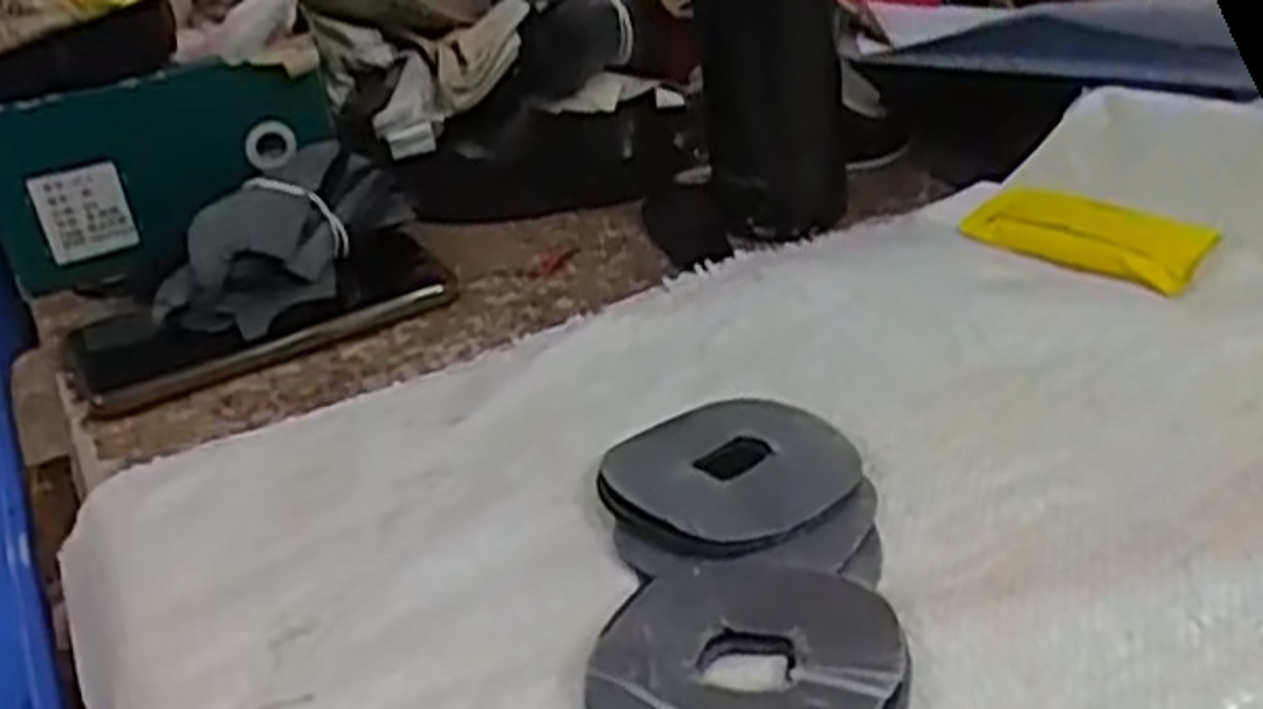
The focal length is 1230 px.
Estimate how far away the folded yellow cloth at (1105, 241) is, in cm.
53.3
